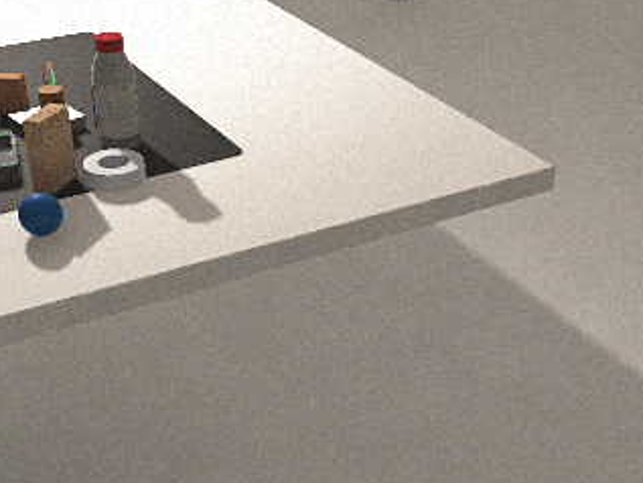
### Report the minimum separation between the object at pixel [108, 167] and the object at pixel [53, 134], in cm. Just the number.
0.9

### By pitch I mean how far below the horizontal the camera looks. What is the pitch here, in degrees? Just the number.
30

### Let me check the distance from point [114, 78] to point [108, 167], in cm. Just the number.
9.3

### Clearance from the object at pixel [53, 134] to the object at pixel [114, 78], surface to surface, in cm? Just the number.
6.6

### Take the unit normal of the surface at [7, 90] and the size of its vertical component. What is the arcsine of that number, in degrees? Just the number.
2

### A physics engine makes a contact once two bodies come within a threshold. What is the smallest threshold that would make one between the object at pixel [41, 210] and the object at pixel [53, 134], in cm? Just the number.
5.2

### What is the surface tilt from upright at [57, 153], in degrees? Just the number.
0

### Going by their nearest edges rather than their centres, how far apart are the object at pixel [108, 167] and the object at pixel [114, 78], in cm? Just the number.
3.5

